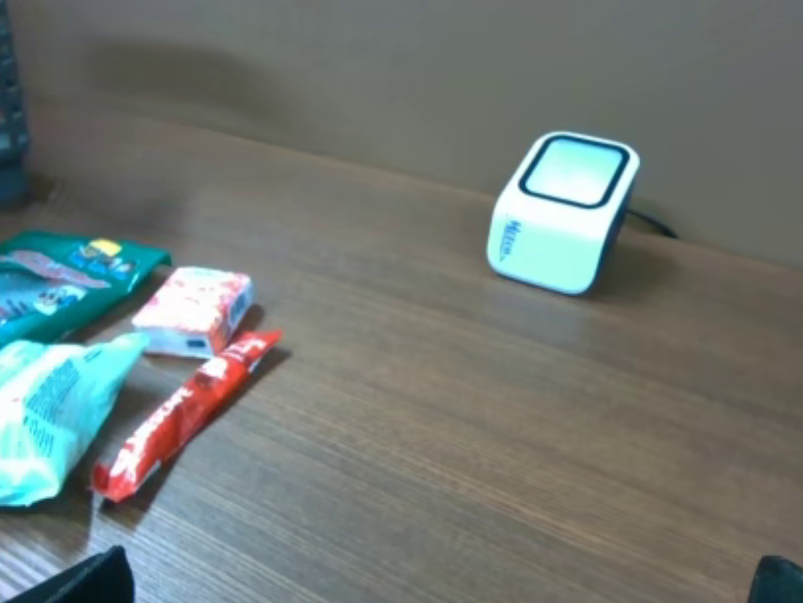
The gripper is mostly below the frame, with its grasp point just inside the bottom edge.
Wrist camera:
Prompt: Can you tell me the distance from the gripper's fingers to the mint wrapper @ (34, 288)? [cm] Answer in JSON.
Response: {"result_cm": 43.7}

